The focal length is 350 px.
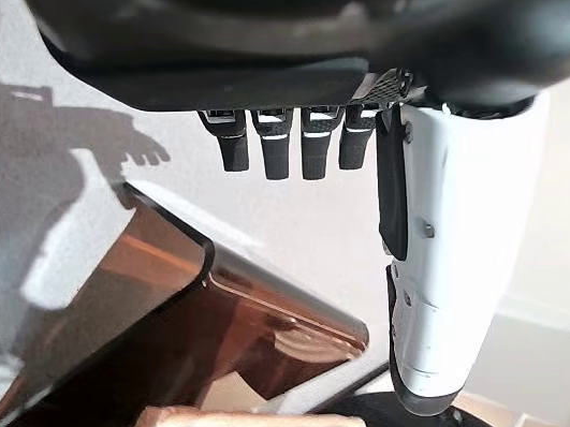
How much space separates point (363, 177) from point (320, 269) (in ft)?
0.90

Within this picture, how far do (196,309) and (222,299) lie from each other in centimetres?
2.2

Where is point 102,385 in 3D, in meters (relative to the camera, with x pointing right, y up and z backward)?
(-0.179, -0.169, -0.355)

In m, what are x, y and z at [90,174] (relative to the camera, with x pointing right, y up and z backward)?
(-0.293, 0.060, -0.532)

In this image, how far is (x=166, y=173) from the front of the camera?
60.4 cm

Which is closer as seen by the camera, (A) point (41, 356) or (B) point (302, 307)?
(B) point (302, 307)

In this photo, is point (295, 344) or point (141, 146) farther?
point (141, 146)

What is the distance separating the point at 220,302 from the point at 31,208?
0.37 meters

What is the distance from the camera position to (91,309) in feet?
1.82

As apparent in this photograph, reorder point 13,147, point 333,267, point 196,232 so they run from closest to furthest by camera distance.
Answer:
1. point 196,232
2. point 13,147
3. point 333,267

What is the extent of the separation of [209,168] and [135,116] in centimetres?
15.3

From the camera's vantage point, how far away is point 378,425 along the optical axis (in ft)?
1.61

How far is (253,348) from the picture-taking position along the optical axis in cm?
37.1

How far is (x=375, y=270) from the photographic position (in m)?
1.02

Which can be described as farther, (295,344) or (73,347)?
(73,347)

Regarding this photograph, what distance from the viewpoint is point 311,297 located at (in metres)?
0.38

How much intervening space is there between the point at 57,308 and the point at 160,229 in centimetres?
18.2

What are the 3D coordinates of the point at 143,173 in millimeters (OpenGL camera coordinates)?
(-235, 68, -581)

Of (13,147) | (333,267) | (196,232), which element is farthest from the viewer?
(333,267)

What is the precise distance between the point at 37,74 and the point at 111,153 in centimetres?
13.8

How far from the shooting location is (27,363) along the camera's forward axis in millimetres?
511

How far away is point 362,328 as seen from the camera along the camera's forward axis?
0.43m

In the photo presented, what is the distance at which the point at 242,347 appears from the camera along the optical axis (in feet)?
1.19
